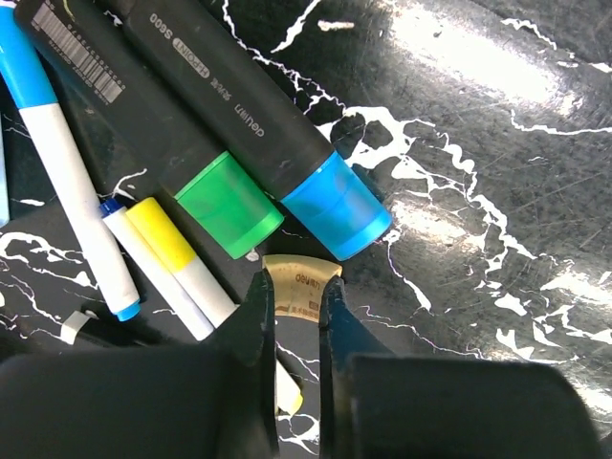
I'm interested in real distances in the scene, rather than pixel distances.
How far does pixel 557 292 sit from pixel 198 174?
5.87 inches

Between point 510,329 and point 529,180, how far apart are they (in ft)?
0.224

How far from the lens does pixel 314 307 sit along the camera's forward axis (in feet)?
0.467

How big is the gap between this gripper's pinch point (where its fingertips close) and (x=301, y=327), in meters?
0.033

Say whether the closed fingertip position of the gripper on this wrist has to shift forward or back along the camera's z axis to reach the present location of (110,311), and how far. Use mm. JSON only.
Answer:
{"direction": "forward", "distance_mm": 29}

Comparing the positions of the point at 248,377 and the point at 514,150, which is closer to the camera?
the point at 248,377

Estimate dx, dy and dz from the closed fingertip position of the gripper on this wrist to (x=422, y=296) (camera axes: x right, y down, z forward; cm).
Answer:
(5.1, 0.8, 1.0)

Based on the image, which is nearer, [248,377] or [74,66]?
[248,377]

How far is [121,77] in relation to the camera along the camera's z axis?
118 millimetres

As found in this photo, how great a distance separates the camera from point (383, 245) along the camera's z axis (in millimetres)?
150

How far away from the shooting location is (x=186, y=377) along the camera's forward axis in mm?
41

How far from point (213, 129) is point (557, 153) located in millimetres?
119

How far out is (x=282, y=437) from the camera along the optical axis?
0.678 ft

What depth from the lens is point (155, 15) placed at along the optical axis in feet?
0.370

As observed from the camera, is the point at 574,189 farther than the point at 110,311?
No

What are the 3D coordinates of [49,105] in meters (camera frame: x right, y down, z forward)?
(-0.089, -0.044, 0.128)

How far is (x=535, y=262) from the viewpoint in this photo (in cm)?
14.7

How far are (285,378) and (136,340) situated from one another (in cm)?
7.6

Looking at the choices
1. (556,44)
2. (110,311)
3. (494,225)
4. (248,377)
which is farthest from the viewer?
(110,311)

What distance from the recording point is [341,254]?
13.5 centimetres

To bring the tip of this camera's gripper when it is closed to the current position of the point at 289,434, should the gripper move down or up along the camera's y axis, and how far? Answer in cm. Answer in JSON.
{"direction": "down", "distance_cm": 9.2}

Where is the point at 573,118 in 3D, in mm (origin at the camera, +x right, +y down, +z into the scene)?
(89, -38, 123)

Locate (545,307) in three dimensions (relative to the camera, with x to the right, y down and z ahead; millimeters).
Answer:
(100, 31, 156)

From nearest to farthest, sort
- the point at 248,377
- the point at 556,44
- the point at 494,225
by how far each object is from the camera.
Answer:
the point at 248,377 → the point at 556,44 → the point at 494,225

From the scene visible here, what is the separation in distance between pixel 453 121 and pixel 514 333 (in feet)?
0.324

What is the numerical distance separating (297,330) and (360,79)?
0.110 meters

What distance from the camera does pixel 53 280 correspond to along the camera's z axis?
17.3 cm
